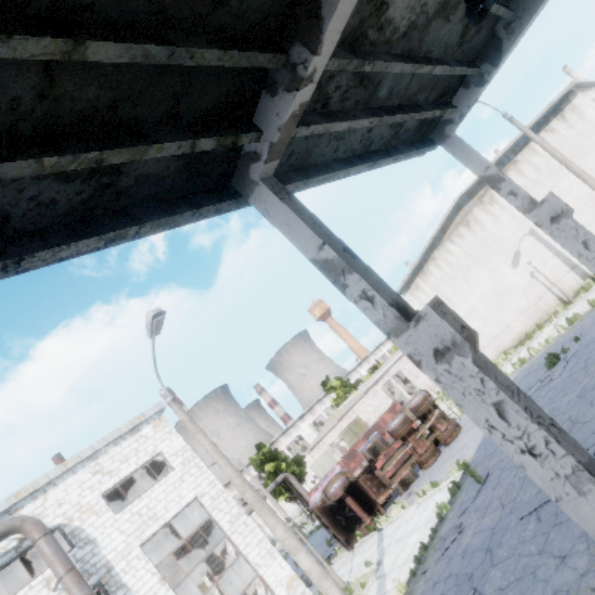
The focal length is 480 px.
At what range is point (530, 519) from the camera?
11.0m

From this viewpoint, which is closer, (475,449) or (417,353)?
(417,353)

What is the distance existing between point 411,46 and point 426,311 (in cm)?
509

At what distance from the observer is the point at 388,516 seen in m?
21.9

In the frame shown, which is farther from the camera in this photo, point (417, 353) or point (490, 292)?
point (490, 292)

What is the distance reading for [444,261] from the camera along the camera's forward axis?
30339 mm

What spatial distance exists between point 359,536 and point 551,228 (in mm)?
19045

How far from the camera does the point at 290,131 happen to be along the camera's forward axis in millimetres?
5976

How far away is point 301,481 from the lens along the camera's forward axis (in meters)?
50.4

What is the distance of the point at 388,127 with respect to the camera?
941 centimetres

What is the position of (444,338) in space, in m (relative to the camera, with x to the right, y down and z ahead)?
(1.71, 0.46, 5.40)

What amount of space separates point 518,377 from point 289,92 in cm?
2161

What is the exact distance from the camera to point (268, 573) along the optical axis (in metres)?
21.0

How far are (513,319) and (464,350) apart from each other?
2630 centimetres

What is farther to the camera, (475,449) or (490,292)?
(490,292)

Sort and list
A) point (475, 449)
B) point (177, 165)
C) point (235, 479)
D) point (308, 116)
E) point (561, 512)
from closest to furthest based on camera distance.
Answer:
1. point (177, 165)
2. point (308, 116)
3. point (561, 512)
4. point (235, 479)
5. point (475, 449)

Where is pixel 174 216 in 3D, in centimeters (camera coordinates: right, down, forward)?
(-144, -100, 586)

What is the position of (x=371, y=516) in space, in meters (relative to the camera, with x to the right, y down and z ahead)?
(3.78, 10.79, 24.08)

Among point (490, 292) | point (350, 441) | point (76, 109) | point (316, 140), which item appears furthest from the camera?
point (350, 441)

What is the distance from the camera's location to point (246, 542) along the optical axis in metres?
21.4

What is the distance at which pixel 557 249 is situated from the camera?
2568cm

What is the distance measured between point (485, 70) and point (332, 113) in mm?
5295

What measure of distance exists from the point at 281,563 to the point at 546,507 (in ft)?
45.9
